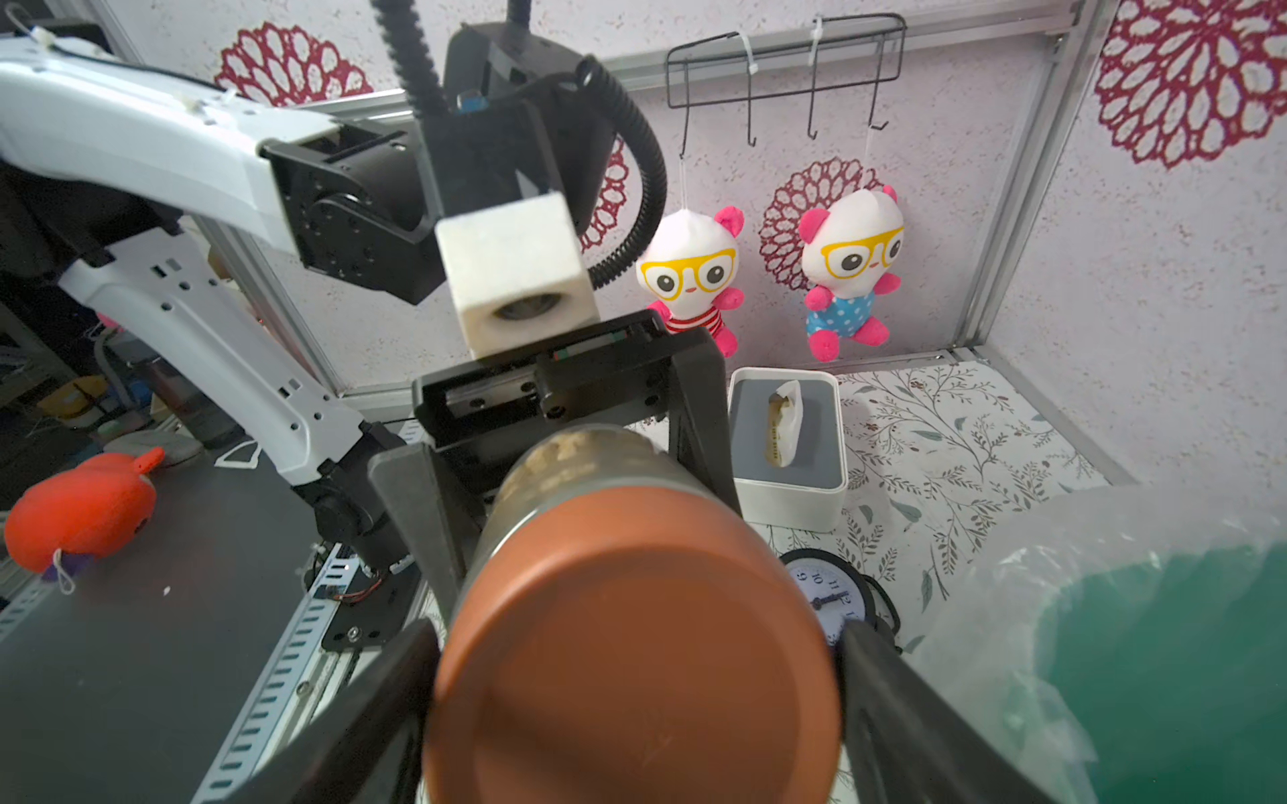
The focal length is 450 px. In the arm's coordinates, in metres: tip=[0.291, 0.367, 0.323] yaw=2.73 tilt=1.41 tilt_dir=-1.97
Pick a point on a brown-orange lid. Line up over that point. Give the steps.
Brown-orange lid: pixel (627, 647)
Going straight down, the gripper lands at: (641, 649)
Gap right in the image: about -0.001 m
Gap up in the image: about -0.008 m
Image right, in the arm's axes = (cos(yaw), sin(yaw)) = (cos(2.73), sin(2.73)) = (-0.916, 0.400)
Image up, in the arm's axes = (-sin(yaw), cos(yaw)) = (-0.400, -0.916)
Move = gap right * image right + gap up * image up = -0.001 * (-0.916, 0.400) + (-0.008) * (-0.400, -0.916) = (0.004, 0.007) m
New position = tip + move = (0.291, 0.367) + (0.004, 0.007) = (0.295, 0.374) m
Distance to move = sqrt(0.004^2 + 0.007^2) = 0.008 m
Lined up before moving (within 0.02 m)? 0.008 < 0.02, so yes
